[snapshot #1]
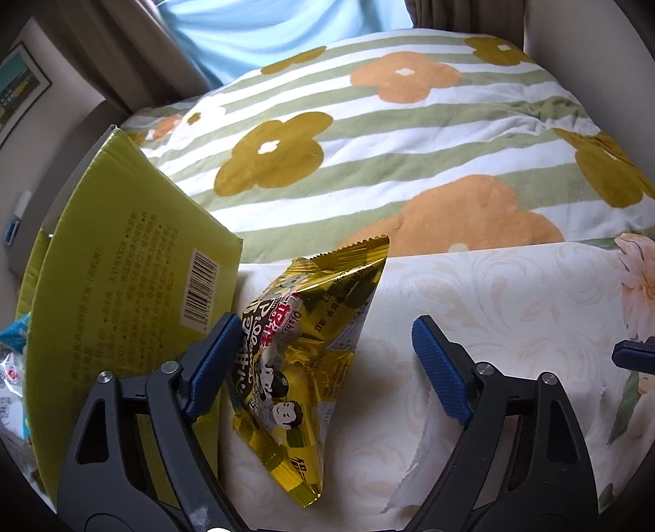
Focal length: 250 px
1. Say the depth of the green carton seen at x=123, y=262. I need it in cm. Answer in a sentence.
The camera is separated from the green carton seen at x=123, y=262 by 8.2 cm.
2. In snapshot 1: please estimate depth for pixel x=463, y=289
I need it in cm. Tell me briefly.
The picture puts pixel x=463, y=289 at a depth of 11.6 cm.
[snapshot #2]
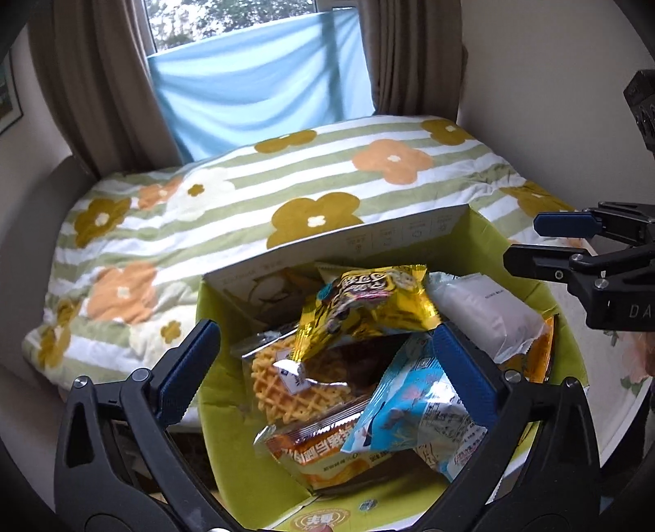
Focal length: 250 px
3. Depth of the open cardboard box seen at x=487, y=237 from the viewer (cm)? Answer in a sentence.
Relative to the camera, the open cardboard box seen at x=487, y=237 sits at a depth of 23.6 cm.
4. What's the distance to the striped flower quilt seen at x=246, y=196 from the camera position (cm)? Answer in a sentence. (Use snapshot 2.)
Seen from the camera, the striped flower quilt seen at x=246, y=196 lies at a depth of 80.2 cm.
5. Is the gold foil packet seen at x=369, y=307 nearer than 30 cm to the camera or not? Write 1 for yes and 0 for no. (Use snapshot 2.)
1
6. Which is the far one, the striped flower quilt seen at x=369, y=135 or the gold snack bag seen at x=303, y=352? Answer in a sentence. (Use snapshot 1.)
Looking at the striped flower quilt seen at x=369, y=135 and the gold snack bag seen at x=303, y=352, the one further back is the striped flower quilt.
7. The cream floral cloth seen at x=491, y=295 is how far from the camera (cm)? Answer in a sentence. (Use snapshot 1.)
The cream floral cloth seen at x=491, y=295 is at a depth of 10.9 cm.
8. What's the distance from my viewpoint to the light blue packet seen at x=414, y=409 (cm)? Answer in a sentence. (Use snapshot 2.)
Looking through the camera, the light blue packet seen at x=414, y=409 is about 11.8 cm away.
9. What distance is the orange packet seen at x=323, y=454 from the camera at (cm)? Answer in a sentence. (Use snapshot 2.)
From the lens, the orange packet seen at x=323, y=454 is about 14.5 cm away.
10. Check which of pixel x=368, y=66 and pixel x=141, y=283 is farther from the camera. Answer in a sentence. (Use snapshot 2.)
Out of pixel x=368, y=66 and pixel x=141, y=283, the one further from the camera is pixel x=368, y=66.
